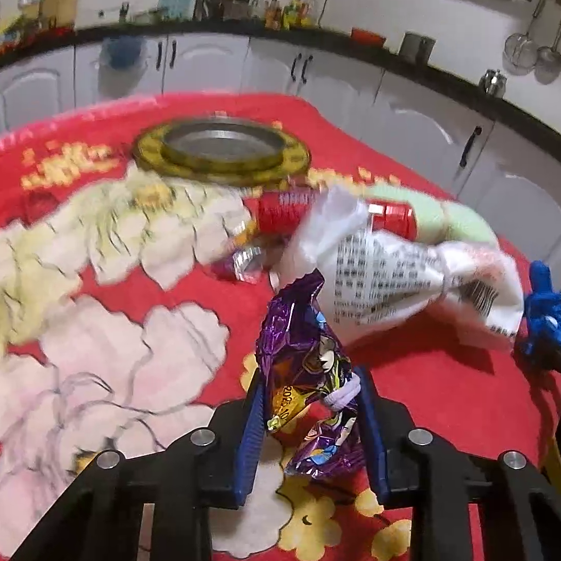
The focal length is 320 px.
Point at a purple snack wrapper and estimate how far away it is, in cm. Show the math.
Location: (303, 362)
Endpoints: (265, 381), (352, 369)
Size in pixels = sqrt((352 - 265)^2 + (381 - 369)^2) = 88 px
Real size: about 3.1 cm
Distance from the camera = focal length * real size / size in pixels = 320 * 3.1 / 88 = 11.3 cm
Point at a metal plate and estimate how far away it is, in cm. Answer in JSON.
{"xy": [214, 143], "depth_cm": 31.6}
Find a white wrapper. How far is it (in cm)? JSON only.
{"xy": [380, 278], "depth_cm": 13.7}
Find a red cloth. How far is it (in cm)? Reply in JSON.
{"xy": [475, 397], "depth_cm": 17.8}
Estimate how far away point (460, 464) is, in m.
0.06
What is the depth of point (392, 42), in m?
1.12
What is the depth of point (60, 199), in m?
0.19
